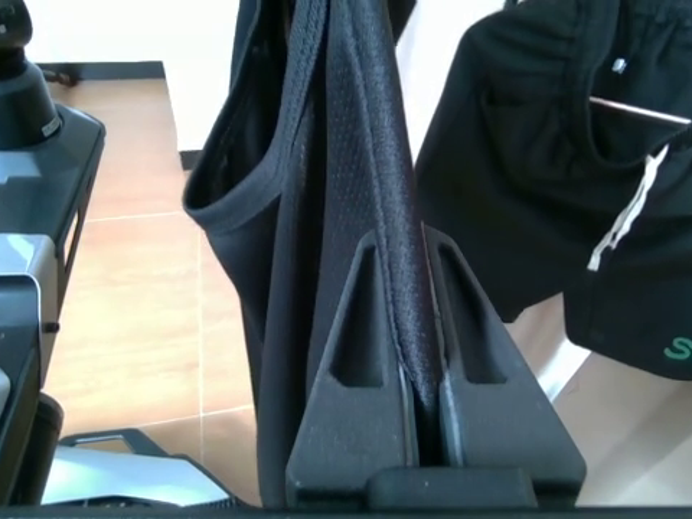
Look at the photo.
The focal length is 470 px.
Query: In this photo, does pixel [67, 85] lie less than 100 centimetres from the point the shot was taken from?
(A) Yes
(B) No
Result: B
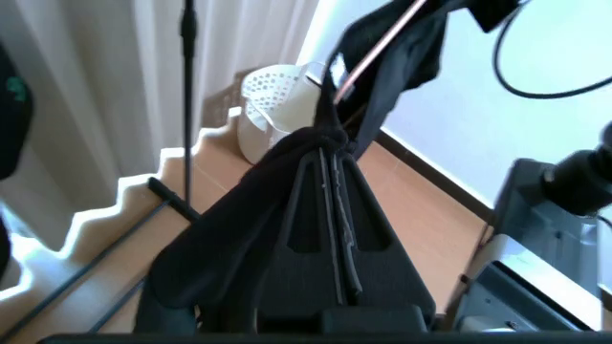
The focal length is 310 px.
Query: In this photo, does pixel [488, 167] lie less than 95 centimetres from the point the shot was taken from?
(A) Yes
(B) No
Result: B
